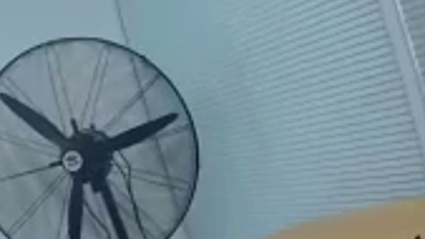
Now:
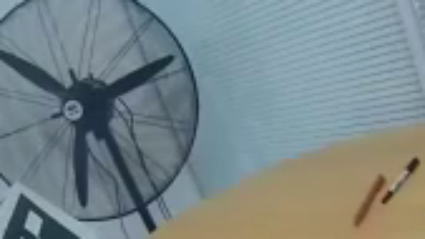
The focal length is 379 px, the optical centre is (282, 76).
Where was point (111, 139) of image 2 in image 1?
[108, 192]
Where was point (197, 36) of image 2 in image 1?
[202, 95]
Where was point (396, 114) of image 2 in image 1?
[397, 186]
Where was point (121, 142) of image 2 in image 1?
[118, 196]
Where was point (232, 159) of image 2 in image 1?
[229, 220]
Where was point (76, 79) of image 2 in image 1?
[78, 129]
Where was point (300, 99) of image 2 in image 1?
[302, 165]
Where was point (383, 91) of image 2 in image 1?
[385, 163]
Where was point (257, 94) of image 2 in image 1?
[259, 157]
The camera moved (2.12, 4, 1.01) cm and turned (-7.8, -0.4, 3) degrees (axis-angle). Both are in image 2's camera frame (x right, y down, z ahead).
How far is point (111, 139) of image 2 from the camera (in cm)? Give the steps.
Match in image 1: (108, 192)
Lens distortion: too large to triangulate
Depth by eye: about 125.0 cm
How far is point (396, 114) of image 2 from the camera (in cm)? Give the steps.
Match in image 1: (397, 186)
Lens distortion: too large to triangulate
Depth by eye: about 97.3 cm
